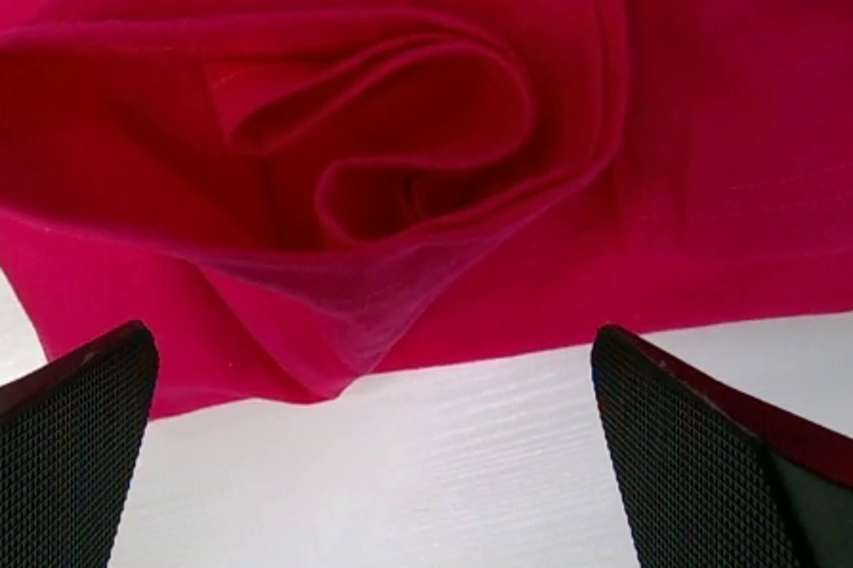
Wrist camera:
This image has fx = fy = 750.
How much distance separates the camera from the red cloth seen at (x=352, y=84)? Answer: About 17 cm
is it lined up with the red cloth within 1 cm or not
Return a boolean. Answer: False
